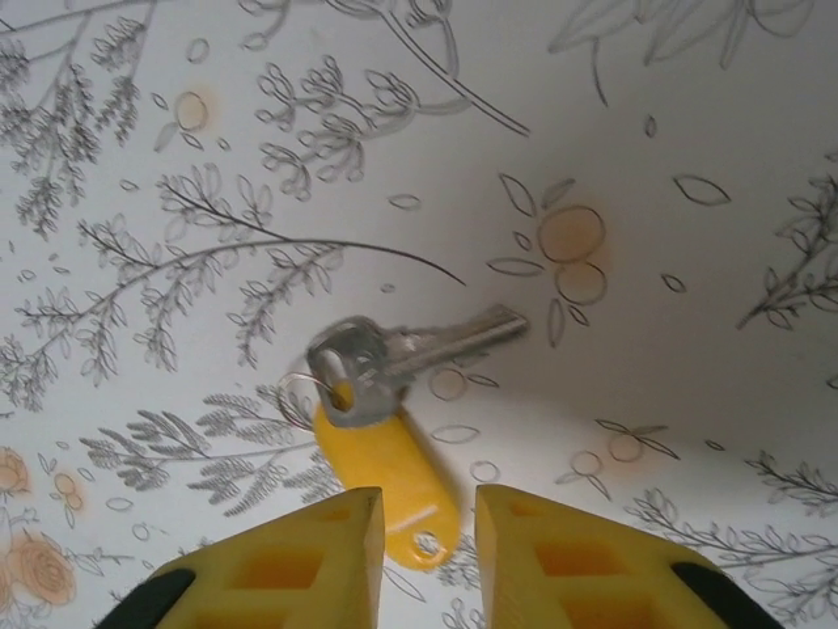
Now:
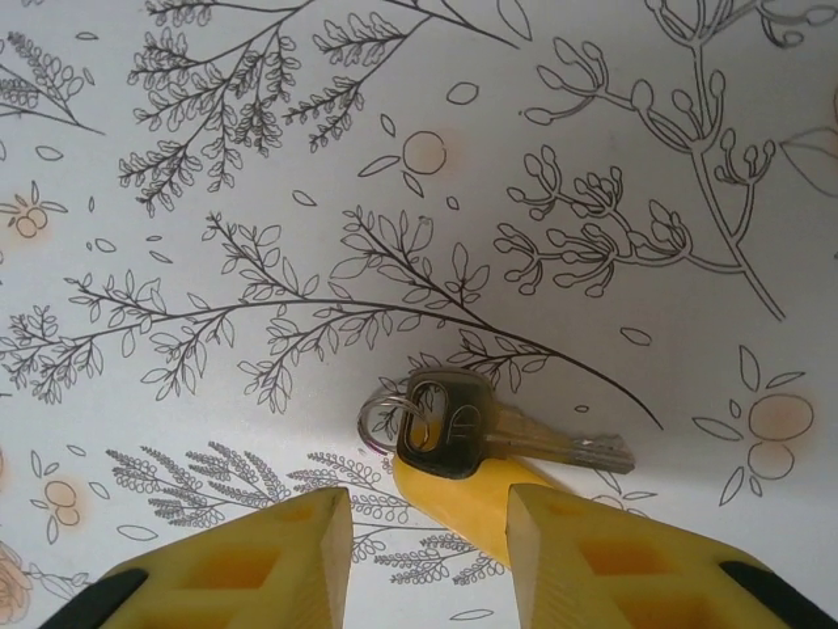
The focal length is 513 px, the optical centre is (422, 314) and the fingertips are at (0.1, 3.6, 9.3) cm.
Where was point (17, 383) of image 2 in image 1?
[14, 401]
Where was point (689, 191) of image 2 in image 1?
[394, 49]
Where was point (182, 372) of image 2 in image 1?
[103, 358]
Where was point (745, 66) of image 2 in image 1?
out of view
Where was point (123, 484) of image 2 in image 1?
[97, 464]
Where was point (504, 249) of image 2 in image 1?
[272, 166]
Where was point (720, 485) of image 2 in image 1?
[543, 325]
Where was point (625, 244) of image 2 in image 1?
[361, 121]
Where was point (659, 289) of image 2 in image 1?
[405, 150]
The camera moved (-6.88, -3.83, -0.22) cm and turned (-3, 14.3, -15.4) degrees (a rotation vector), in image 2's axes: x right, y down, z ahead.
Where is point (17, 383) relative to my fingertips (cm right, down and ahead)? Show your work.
Same point in image 1: (14, 401)
Lens distortion: small
With the camera's turn undone = (14, 401) rotated by (3, -14.3, 15.4) degrees = (-260, 231)
Parallax in x = -260 - 17 = -277 px
Pixels from centre = -260 - 422 = -682 px
Depth = (focal length · move right - pixels from centre · move ahead) / parallax = (513 · (-6.88) - (-682) · (-0.22)) / (-277) = (-3529.44 - 150.04) / (-277) = -3679.48 / (-277) = 13.3 cm
Right of the camera ≈ -10.7 cm
Down from the camera ≈ 1.8 cm
From the fingertips = (right, down, depth) - fingertips = (-10.7, 1.8, 13.3) - (0.1, 3.6, 9.3) = (-10.8, -1.8, 4.0) cm
Between the fingers? no
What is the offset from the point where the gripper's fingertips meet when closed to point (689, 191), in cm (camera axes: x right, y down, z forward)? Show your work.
Same point in image 1: (394, 49)
Lens distortion: small
With the camera's turn undone = (394, 49) rotated by (3, -14.3, 15.4) degrees = (341, -9)
Parallax in x = 341 - 689 = -348 px
Pixels from centre = 341 - 422 = -81 px
Depth = (focal length · move right - pixels from centre · move ahead) / parallax = (513 · (-6.88) - (-81) · (-0.22)) / (-348) = (-3529.44 - 17.82) / (-348) = -3547.26 / (-348) = 10.2 cm
Right of the camera = (x - centre x) · depth / focal length = (689 - 422) · 10.2 / 513 = 5.3 cm
Down from the camera = (y - centre y) · depth / focal length = (191 - 314) · 10.2 / 513 = -2.4 cm
From the fingertips = (right, down, depth) - fingertips = (5.3, -2.4, 10.2) - (0.1, 3.6, 9.3) = (5.2, -6.0, 0.9) cm
Between the fingers? no
